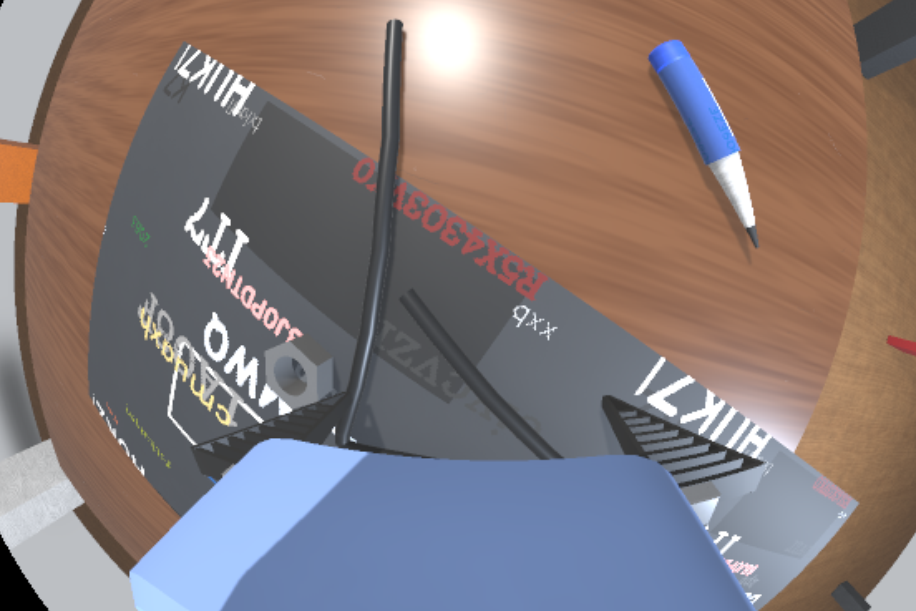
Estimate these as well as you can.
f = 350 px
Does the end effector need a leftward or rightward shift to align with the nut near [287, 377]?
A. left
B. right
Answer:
A
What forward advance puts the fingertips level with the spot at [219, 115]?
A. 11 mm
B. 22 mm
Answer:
B
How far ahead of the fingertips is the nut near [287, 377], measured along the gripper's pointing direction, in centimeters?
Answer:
0.7 cm
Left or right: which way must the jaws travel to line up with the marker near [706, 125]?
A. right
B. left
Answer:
A
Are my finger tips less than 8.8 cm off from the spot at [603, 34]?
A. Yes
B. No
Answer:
B
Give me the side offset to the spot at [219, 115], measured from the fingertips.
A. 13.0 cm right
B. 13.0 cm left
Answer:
B
